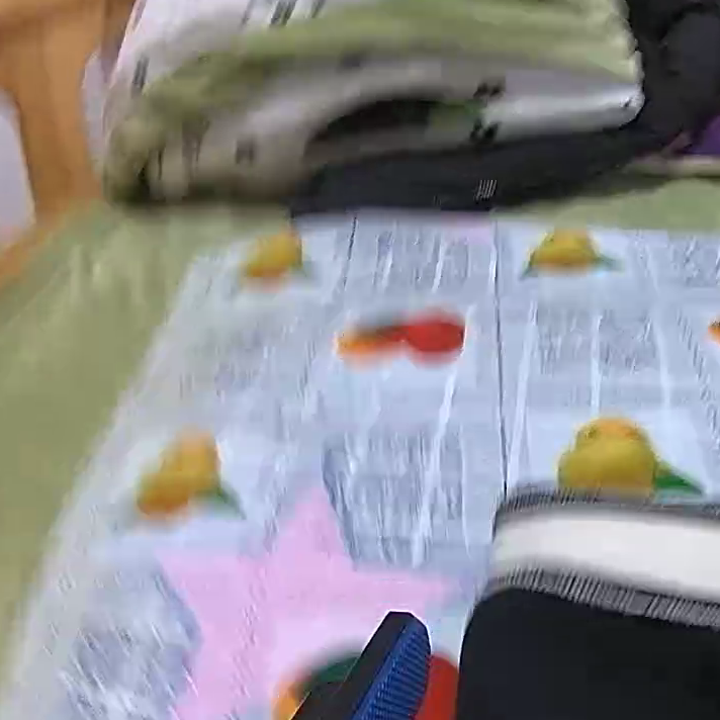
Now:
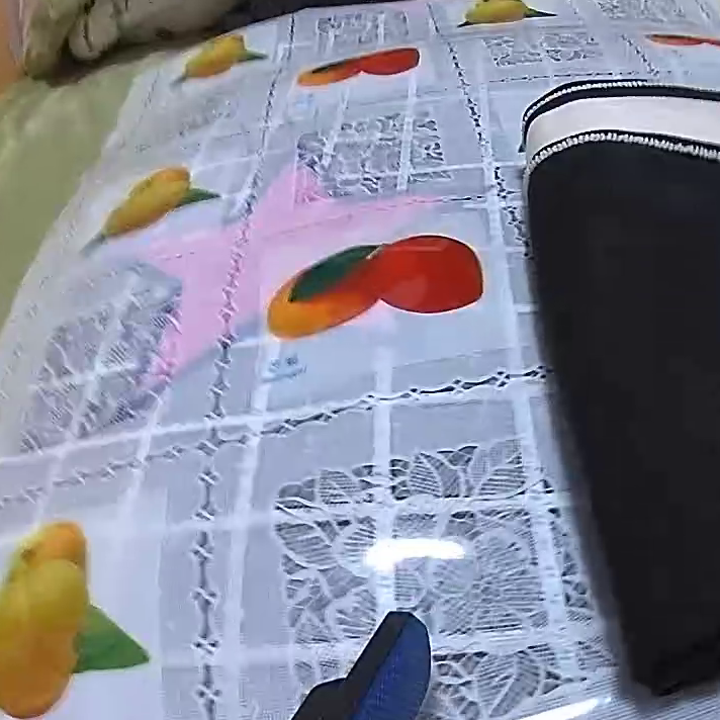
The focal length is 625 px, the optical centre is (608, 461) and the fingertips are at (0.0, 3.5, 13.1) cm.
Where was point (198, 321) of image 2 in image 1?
[212, 692]
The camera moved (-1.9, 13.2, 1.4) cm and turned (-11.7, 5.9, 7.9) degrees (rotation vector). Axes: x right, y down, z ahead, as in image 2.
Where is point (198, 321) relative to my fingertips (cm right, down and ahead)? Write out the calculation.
Match in image 1: (212, 692)
Lens distortion: too large to triangulate
Estimated depth ≈ 20.1 cm
Right of the camera ≈ -16.0 cm
Down from the camera ≈ -5.5 cm
From the fingertips = (right, down, depth) - fingertips = (-16.0, -5.5, 20.1) - (0.0, 3.5, 13.1) = (-16.0, -9.0, 7.0) cm
Between the fingers? no
